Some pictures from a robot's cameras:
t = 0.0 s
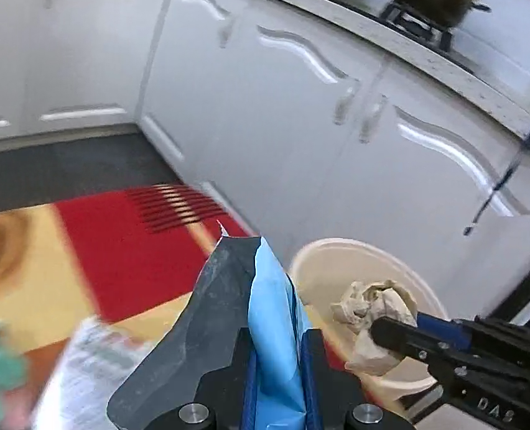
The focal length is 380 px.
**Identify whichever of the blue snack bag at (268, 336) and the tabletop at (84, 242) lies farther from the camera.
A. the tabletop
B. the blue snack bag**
A. the tabletop

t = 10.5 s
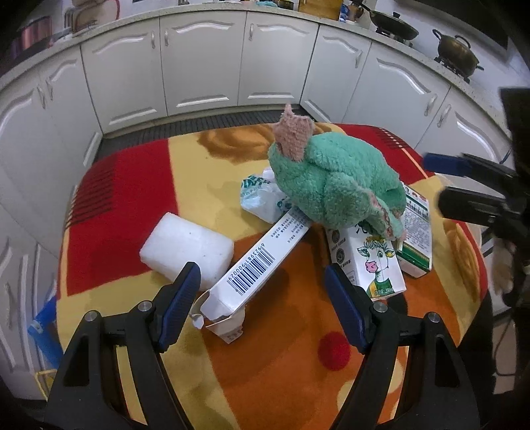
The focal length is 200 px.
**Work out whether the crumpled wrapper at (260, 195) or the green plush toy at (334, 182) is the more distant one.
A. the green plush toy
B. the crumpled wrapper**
B. the crumpled wrapper

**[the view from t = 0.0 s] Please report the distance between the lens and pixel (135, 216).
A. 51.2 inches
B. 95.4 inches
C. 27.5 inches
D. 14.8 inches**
D. 14.8 inches

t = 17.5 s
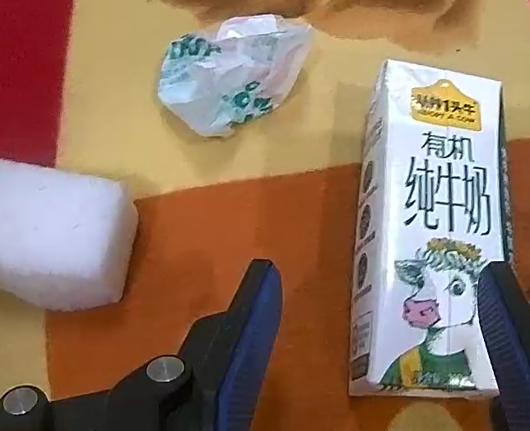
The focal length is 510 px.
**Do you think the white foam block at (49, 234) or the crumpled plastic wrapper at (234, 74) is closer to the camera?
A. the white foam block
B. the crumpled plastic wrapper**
A. the white foam block

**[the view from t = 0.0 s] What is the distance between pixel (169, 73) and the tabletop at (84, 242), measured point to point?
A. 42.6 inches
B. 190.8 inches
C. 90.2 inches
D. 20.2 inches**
A. 42.6 inches

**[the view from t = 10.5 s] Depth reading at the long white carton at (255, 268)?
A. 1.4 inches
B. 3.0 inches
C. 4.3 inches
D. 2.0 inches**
C. 4.3 inches

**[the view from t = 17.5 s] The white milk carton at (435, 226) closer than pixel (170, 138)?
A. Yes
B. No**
A. Yes

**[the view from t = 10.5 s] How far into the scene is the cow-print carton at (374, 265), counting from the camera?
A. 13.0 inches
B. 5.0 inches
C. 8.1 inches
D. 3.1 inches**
B. 5.0 inches

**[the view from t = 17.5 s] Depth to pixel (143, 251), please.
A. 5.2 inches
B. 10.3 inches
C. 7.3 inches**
C. 7.3 inches

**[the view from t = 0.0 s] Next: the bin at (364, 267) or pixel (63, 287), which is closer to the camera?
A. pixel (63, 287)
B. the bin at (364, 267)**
A. pixel (63, 287)

